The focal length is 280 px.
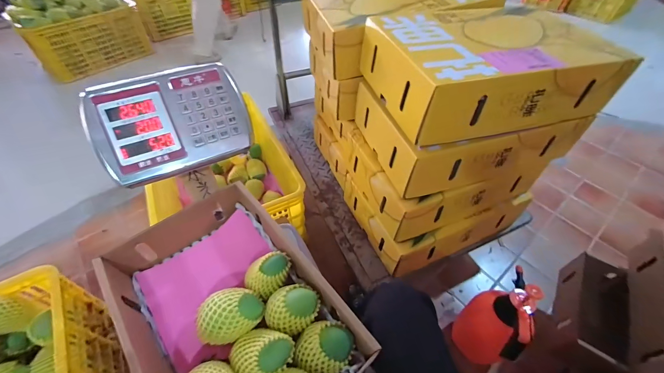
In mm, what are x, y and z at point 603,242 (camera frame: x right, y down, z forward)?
(982, 205, 1032)

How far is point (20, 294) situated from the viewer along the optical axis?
0.619m

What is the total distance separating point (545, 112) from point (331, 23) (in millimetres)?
480

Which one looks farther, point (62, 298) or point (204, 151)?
point (62, 298)

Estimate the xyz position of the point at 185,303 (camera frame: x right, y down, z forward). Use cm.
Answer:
(-26.8, 21.5, 52.0)

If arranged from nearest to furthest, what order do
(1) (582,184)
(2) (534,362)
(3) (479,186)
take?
1. (3) (479,186)
2. (2) (534,362)
3. (1) (582,184)

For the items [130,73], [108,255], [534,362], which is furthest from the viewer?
[130,73]

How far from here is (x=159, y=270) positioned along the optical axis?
22.03 inches

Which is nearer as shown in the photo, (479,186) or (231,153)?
(231,153)

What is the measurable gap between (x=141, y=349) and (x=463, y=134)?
0.612 m

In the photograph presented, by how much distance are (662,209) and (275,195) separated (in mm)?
1643

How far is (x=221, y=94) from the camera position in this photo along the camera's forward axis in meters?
0.504

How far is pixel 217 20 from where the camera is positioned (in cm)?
190.1

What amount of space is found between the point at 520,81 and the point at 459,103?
0.104m

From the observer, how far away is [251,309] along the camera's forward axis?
444 millimetres

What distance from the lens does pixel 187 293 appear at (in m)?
0.534

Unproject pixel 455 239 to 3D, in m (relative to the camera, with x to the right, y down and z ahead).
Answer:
(0.319, 0.138, 0.738)

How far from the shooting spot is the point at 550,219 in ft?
3.676

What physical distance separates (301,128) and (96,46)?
1473 millimetres

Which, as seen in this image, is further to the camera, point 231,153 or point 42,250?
point 42,250

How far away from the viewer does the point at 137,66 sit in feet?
6.148

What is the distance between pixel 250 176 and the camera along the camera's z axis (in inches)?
45.80

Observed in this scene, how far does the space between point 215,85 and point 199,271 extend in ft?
1.166
